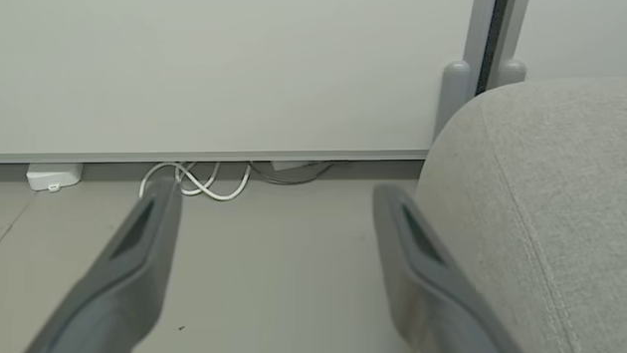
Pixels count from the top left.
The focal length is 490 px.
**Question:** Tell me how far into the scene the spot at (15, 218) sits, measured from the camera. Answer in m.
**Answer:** Roughly 0.814 meters from the viewpoint.

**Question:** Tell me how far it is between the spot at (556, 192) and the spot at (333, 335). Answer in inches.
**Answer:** 15.3 inches

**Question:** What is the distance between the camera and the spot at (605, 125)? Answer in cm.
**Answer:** The camera is 38.1 centimeters from the spot at (605, 125).

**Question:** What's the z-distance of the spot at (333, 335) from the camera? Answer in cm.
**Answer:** Approximately 63.9 centimeters.

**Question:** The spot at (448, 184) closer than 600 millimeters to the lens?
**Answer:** yes

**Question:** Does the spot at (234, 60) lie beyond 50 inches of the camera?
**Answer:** no

